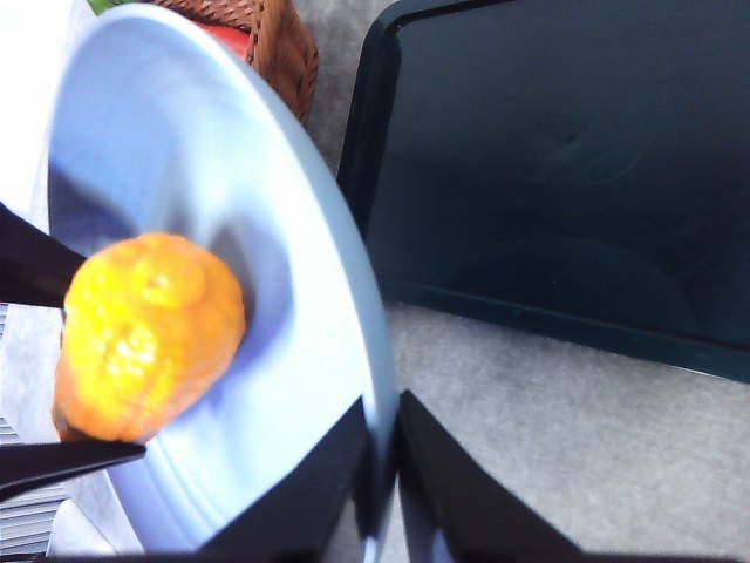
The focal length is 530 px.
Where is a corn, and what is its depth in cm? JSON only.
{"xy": [145, 334], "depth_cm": 13.7}
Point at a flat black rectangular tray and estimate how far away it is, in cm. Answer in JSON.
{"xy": [563, 165], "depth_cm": 23.3}
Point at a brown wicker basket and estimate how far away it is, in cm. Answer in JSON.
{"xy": [274, 34], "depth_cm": 28.2}
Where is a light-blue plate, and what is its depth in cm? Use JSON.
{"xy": [177, 142], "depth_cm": 16.1}
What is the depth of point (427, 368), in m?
0.267
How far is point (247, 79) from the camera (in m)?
0.108
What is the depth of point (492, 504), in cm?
7.4
